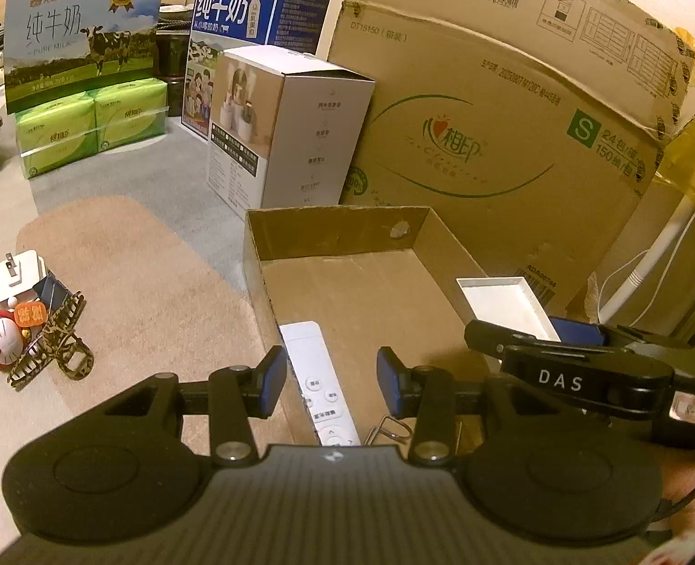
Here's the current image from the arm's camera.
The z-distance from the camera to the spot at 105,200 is 33.3 centimeters.
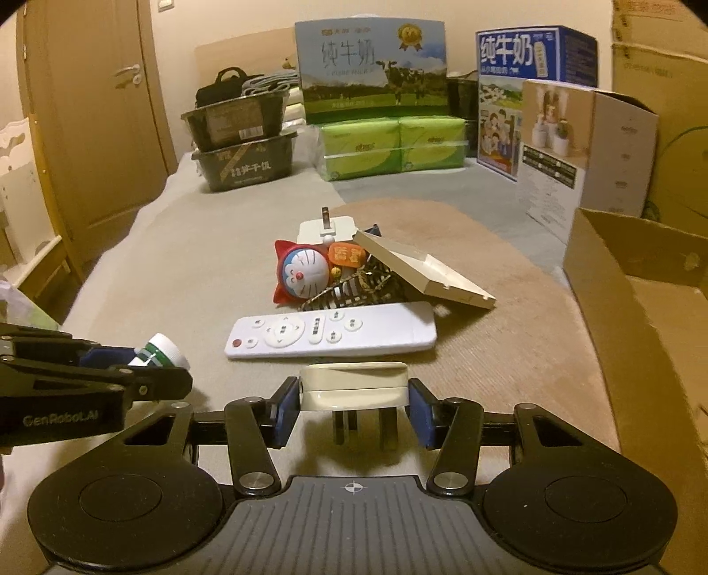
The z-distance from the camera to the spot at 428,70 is 48.2 centimeters.
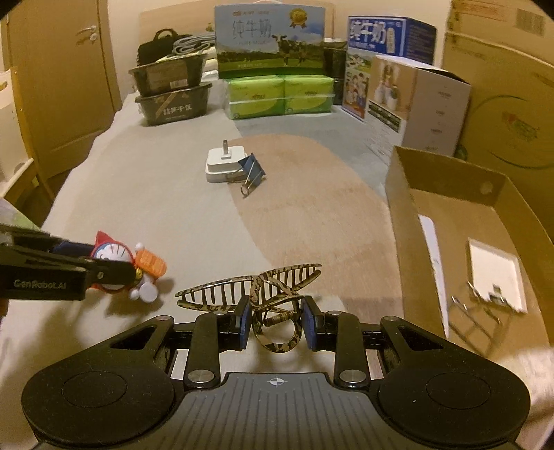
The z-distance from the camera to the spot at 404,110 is 32.1 centimeters.
